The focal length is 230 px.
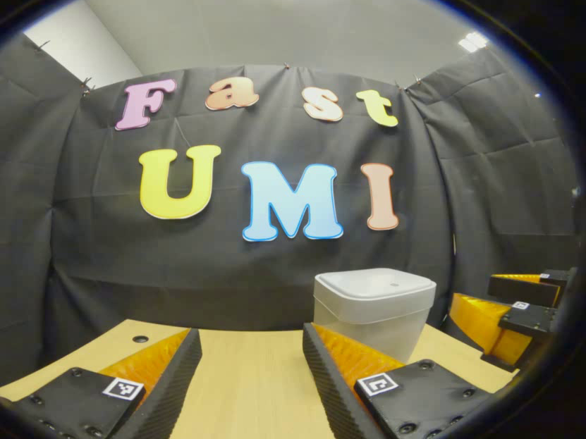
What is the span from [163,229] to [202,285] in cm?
28.1

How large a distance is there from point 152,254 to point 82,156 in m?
0.69

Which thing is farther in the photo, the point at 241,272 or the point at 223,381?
the point at 241,272

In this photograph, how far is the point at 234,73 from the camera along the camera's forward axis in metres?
0.90

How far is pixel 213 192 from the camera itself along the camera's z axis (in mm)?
783

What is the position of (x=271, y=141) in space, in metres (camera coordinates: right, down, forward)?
(-0.074, -0.358, 0.867)

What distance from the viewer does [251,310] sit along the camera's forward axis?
0.76 metres

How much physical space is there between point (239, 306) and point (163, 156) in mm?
730

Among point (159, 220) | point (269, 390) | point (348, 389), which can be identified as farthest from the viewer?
point (159, 220)

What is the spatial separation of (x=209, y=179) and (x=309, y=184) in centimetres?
38.1

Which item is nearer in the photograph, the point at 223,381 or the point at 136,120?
the point at 223,381

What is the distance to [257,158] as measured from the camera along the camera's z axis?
2.776 ft

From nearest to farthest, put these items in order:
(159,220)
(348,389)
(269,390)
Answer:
(348,389), (269,390), (159,220)

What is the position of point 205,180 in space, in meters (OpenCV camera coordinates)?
(-0.320, -0.169, 0.784)

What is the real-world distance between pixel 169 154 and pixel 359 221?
0.82 metres

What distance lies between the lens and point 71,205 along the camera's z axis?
0.64 m

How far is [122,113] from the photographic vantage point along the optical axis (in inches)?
29.77

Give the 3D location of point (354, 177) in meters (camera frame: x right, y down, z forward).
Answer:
(0.264, -0.201, 0.916)

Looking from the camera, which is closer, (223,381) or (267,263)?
(223,381)

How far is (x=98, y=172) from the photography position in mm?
695

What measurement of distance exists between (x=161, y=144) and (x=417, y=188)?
1.19m

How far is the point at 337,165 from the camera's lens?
908 mm

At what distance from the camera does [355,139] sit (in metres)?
0.94
